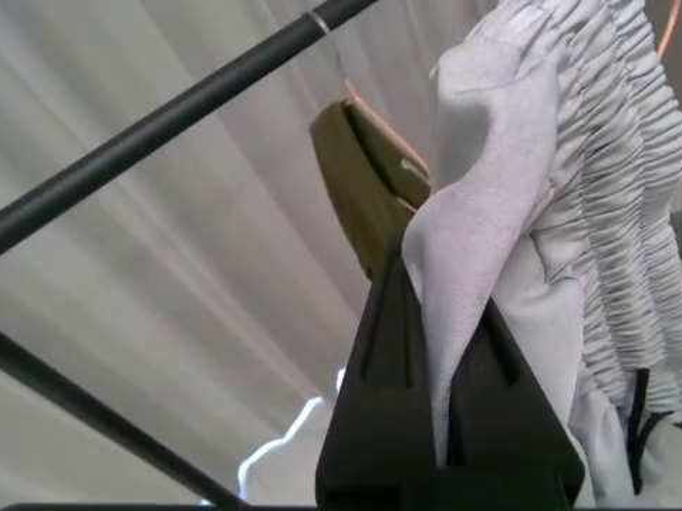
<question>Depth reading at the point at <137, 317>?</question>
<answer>Around 1.106 metres.</answer>
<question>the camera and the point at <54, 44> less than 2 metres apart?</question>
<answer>Yes.</answer>
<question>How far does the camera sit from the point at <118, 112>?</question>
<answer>Around 0.886 metres.</answer>
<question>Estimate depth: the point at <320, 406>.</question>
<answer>Around 1.487 metres.</answer>
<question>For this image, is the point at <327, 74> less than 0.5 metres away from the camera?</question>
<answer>No.</answer>
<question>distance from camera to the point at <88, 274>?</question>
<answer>Around 1.013 metres.</answer>
